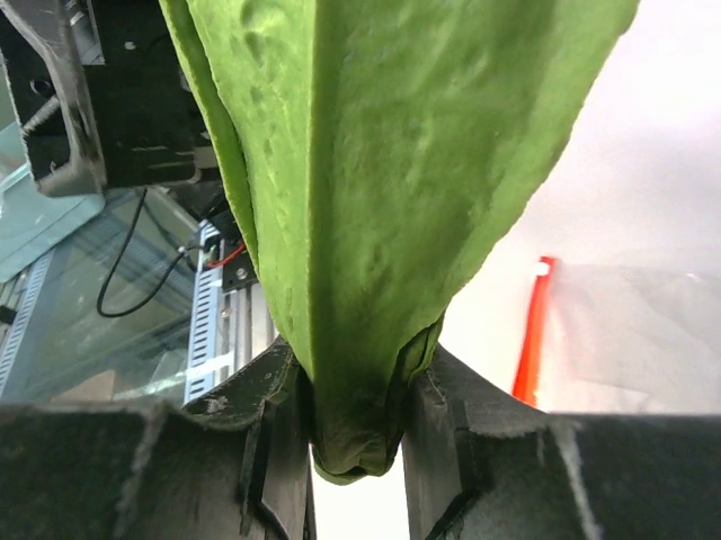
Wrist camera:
Measured in 3D, the distance from the spot at pixel (259, 522) to the spot at pixel (210, 273) is 57 centimeters.
Measured in 3D, the distance from the spot at pixel (229, 21) to the spot at pixel (391, 158) is 3 centimeters.
Measured in 3D, the distance from the spot at pixel (456, 70) to the spot at pixel (78, 165) is 14 centimeters.
The distance from the camera to the spot at pixel (531, 389) is 36 centimeters.
Comparing how far the spot at pixel (259, 522) and the spot at pixel (210, 273) are from the camera, the nearer is the spot at pixel (259, 522).
Seen from the camera, the spot at pixel (456, 70) lies at a depth of 6 centimeters.
The spot at pixel (229, 21) has a depth from the camera of 7 centimeters.
Looking through the camera, the spot at pixel (78, 165) is about 15 centimeters away.
